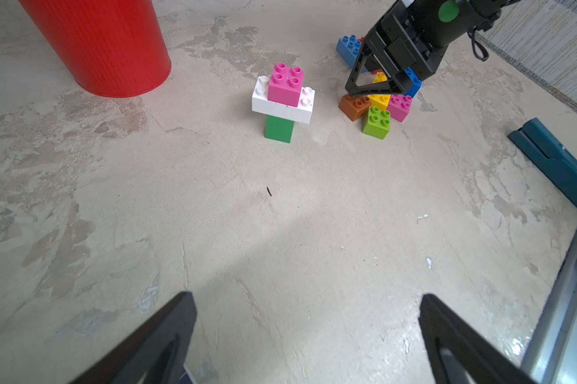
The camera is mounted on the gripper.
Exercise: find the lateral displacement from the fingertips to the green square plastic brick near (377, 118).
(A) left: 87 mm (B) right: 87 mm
B

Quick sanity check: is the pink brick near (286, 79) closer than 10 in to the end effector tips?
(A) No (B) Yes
B

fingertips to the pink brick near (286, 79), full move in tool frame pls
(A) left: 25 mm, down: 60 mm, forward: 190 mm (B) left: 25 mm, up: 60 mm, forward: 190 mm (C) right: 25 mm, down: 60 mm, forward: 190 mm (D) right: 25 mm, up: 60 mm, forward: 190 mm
B

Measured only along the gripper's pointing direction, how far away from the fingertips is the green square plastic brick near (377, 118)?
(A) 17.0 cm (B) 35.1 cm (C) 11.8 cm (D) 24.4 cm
D

